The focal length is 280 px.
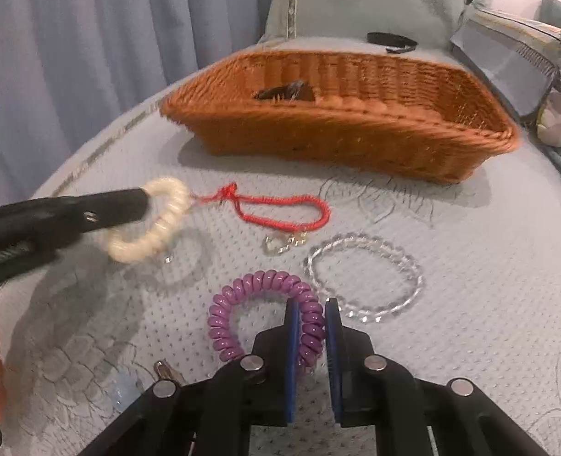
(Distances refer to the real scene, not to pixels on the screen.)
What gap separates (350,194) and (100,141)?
0.405 m

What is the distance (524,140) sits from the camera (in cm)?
27.7

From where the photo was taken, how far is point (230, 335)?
124 mm

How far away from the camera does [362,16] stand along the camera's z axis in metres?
0.820

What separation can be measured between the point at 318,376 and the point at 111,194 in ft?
0.453

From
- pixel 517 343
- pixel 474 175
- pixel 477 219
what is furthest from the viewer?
pixel 474 175

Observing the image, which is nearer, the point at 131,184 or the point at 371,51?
the point at 131,184

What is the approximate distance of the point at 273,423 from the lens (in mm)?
65

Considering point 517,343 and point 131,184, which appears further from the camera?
point 131,184

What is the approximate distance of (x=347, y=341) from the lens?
8.8 centimetres

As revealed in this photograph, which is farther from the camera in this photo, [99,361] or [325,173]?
[325,173]

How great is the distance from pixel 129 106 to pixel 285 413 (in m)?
0.765

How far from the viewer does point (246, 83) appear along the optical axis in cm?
32.3

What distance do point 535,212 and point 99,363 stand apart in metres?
0.353

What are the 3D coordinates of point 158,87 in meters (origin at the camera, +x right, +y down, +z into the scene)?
(-0.337, -0.377, 0.646)

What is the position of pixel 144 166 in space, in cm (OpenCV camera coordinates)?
(-14.5, -6.6, 26.9)

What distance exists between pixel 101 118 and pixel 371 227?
62.2 cm

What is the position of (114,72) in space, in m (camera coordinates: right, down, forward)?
(-0.410, -0.373, 0.522)

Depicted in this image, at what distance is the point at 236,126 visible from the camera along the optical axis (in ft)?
0.681

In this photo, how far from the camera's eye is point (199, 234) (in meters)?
0.188

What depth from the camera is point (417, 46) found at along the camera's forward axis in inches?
29.92

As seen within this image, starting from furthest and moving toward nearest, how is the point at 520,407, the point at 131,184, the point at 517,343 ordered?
the point at 131,184 > the point at 517,343 > the point at 520,407

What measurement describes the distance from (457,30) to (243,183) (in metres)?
1.075
